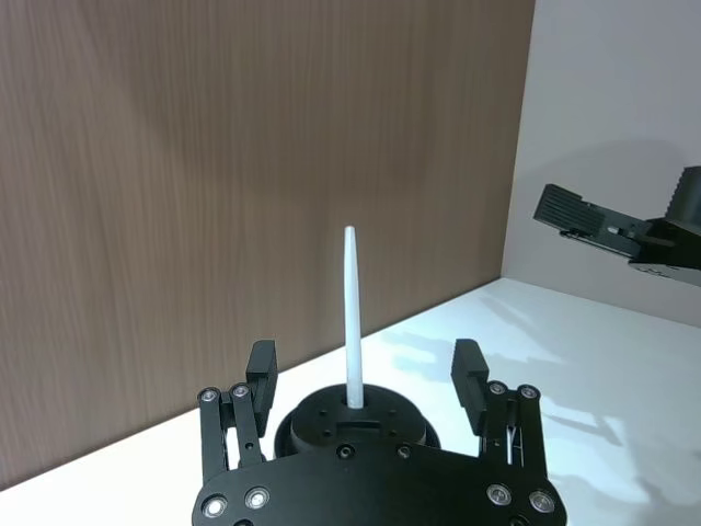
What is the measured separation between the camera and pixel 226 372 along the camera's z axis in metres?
0.42

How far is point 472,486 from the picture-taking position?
115 mm

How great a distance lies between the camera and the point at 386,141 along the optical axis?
50.3 cm

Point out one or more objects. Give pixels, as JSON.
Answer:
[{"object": "lid", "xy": [352, 422]}]

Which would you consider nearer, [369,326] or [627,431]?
[627,431]

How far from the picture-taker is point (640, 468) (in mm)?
364

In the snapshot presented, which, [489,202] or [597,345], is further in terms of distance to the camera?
[489,202]

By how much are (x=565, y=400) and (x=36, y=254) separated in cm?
49.3

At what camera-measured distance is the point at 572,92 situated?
0.67m

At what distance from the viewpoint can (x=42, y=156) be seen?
0.27 m

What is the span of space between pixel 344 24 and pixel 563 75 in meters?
0.43

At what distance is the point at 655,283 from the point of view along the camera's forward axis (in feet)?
2.21

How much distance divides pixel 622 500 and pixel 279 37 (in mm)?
467

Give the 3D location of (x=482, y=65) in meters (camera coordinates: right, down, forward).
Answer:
(0.190, -0.285, 0.611)

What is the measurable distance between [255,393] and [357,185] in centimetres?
36.0

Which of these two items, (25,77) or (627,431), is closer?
(25,77)

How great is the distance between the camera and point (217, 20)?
332 mm

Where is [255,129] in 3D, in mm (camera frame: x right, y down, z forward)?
(-83, -119, 379)
